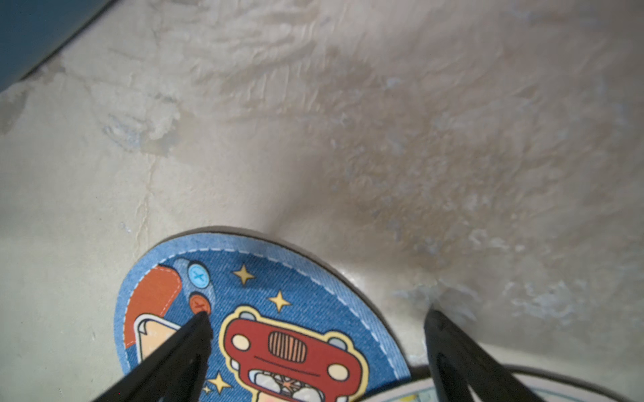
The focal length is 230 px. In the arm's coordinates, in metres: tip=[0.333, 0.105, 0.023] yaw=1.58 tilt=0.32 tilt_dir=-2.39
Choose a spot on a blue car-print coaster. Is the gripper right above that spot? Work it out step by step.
Blue car-print coaster: pixel (303, 345)
Spot straight below the gripper: (324, 310)
Error right in the picture ≈ -0.011 m
Error up in the picture ≈ -0.022 m
Picture right, in the arm's axes = (cos(yaw), sin(yaw)) = (cos(1.58), sin(1.58)) = (-0.009, 1.000)
Picture up, in the arm's axes = (-sin(yaw), cos(yaw)) = (-1.000, -0.009)
Move = error right × picture right + error up × picture up = -0.011 × (-0.009, 1.000) + (-0.022) × (-1.000, -0.009) = (0.022, -0.011) m
Goal = tip + move = (0.333, 0.105) + (0.022, -0.011) = (0.355, 0.094) m
Distance to move = √(0.022² + (-0.011)²) = 0.025 m
Lined up (within 0.02 m)? 0.025 ≥ 0.02, so no
